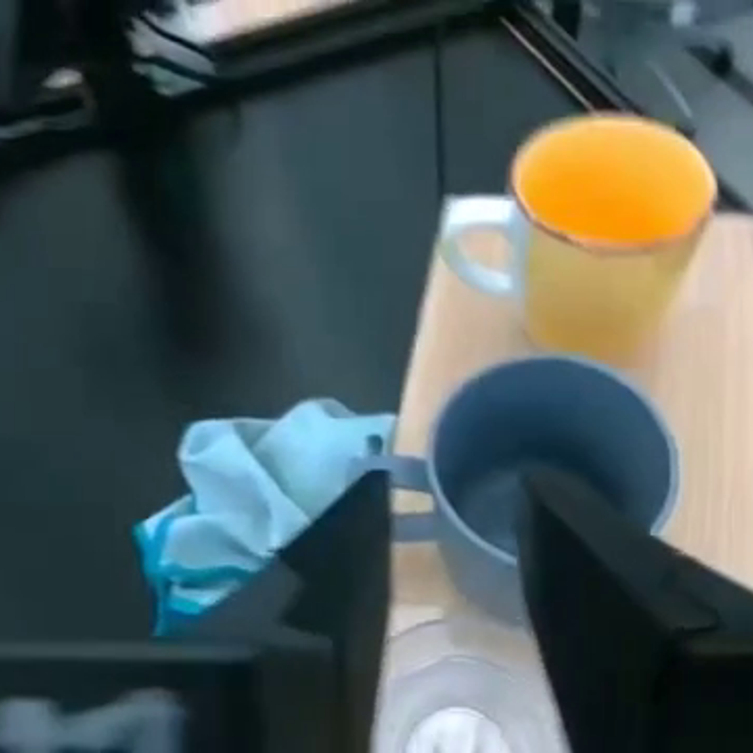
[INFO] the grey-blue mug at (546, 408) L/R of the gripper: Right
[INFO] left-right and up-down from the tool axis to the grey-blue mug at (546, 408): Right by 5.6 centimetres and down by 5.5 centimetres
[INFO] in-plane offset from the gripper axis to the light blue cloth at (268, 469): Left by 7.3 centimetres and down by 11.7 centimetres
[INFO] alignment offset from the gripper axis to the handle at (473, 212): Right by 3.1 centimetres and up by 1.6 centimetres
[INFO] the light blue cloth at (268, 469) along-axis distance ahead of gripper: 22.5 centimetres
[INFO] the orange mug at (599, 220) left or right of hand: Right
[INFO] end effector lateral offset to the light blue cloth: Left by 7.3 centimetres
